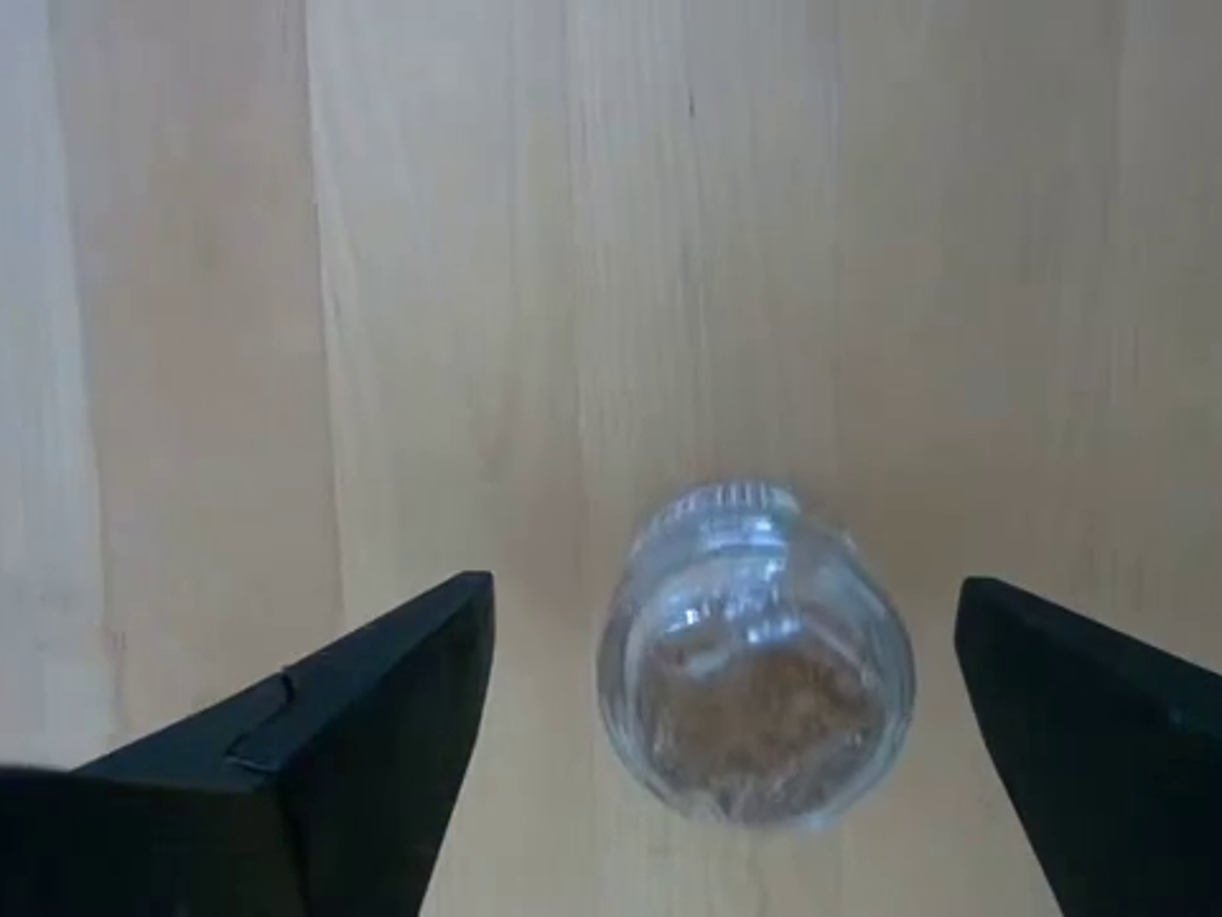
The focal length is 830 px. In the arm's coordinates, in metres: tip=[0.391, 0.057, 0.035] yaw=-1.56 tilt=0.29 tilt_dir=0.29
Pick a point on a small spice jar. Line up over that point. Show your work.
Small spice jar: at (754, 648)
Where the gripper would land: (722, 610)
Offset right in the picture ≈ 0.003 m
Offset up in the picture ≈ 0.000 m
Picture right, in the arm's axes = (cos(yaw), sin(yaw)) = (cos(-1.56), sin(-1.56)) = (0.011, -1.000)
Picture up, in the arm's axes = (-sin(yaw), cos(yaw)) = (1.000, 0.011)
Move = offset right × picture right + offset up × picture up = 0.003 × (0.011, -1.000) + 0.000 × (1.000, 0.011) = (0.000, -0.003) m
New position = tip + move = (0.391, 0.057) + (0.000, -0.003) = (0.391, 0.054) m
Distance to move = √(0.000² + (-0.003)²) = 0.003 m
Lined up before moving (within 0.02 m)? 0.003 < 0.02, so yes
